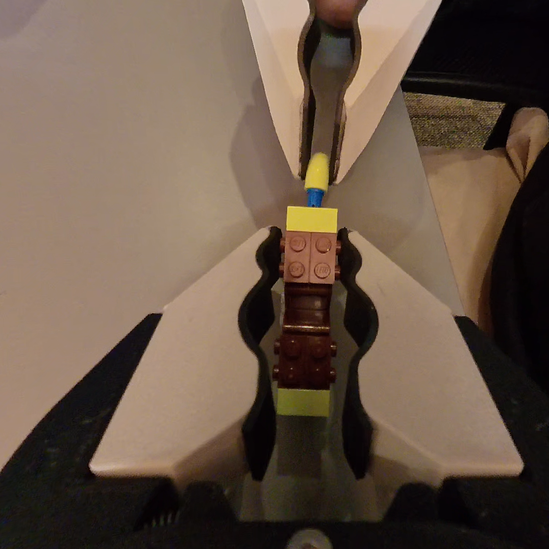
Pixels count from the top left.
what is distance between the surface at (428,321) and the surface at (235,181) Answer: Roughly 125 millimetres
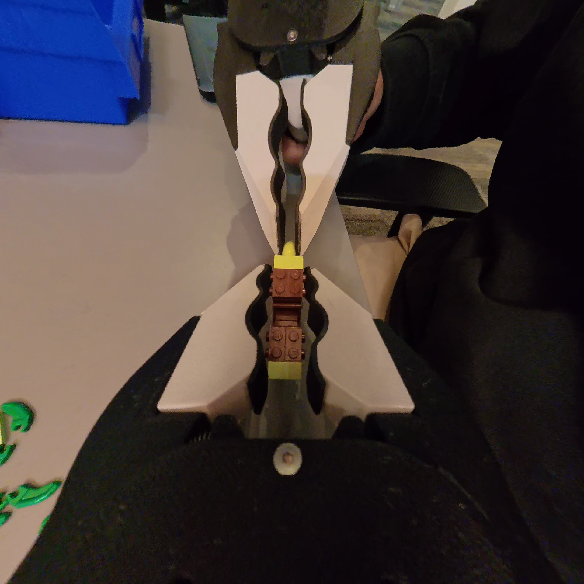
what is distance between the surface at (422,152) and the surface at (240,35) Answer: Roughly 1304 millimetres
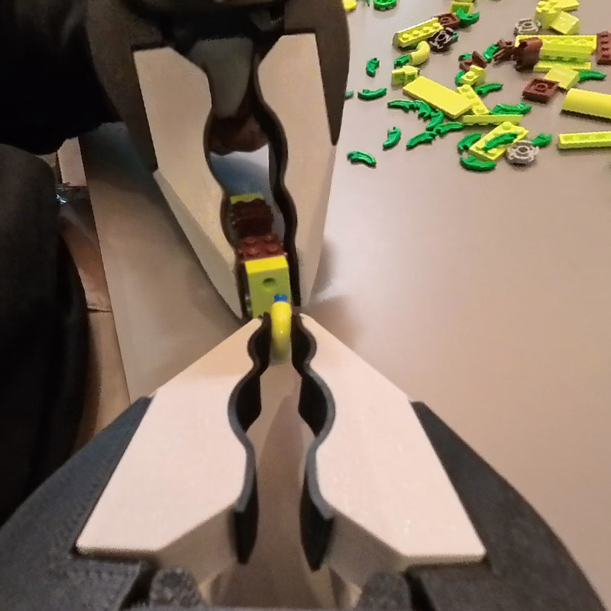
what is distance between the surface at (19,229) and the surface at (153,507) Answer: Roughly 183 millimetres
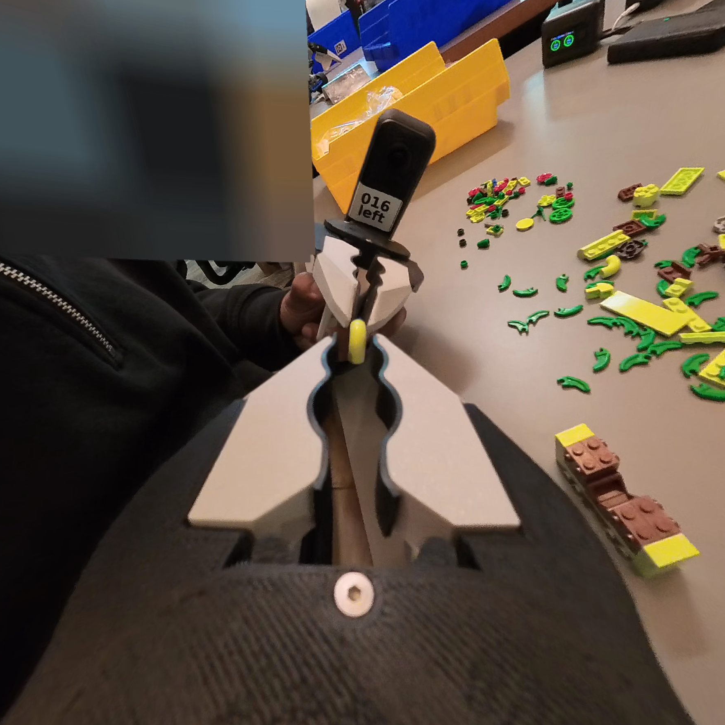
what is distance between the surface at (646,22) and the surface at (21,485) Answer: Roughly 796 millimetres
